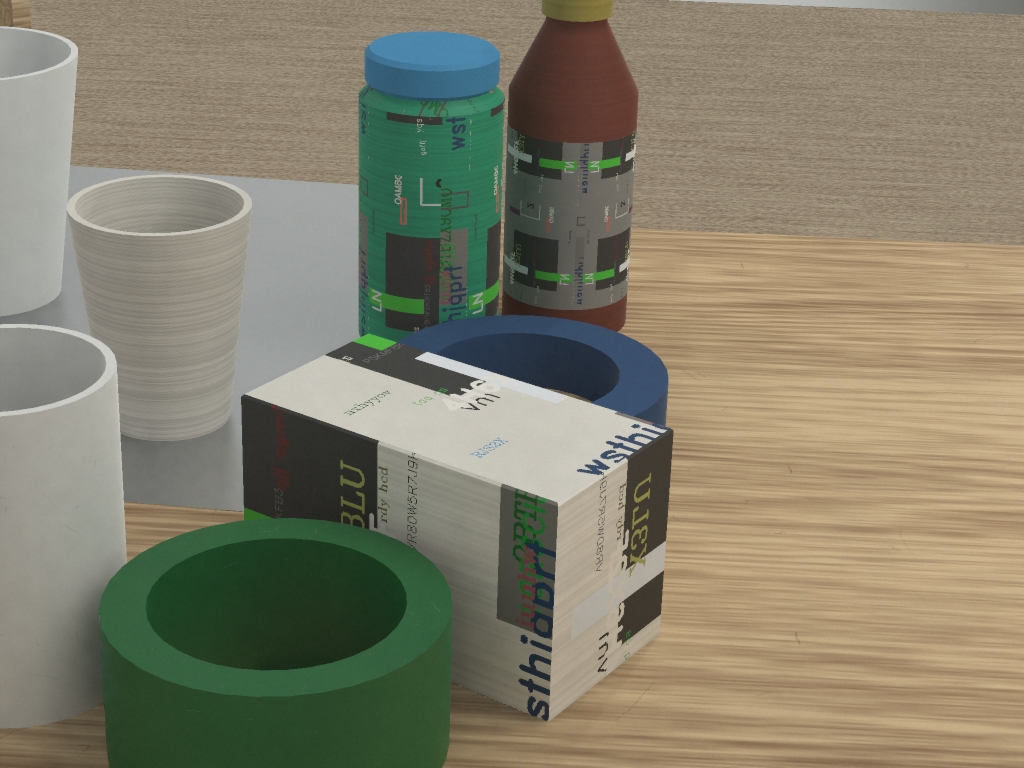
Query: What distance is the jar at pixel (429, 182) from the camera at?
Result: Approx. 84.8 cm
Query: If you stretched a string from the jar at pixel (429, 182) straight to the bottle at pixel (570, 171), how long would it be?
Result: Approx. 6.9 cm
Query: Would the bottle at pixel (570, 171) be more than 36 cm from the camera in this shot? Answer yes or no.
Result: Yes
Query: What's the range from the camera to the spot at pixel (232, 439)?
Result: Approx. 81.9 cm
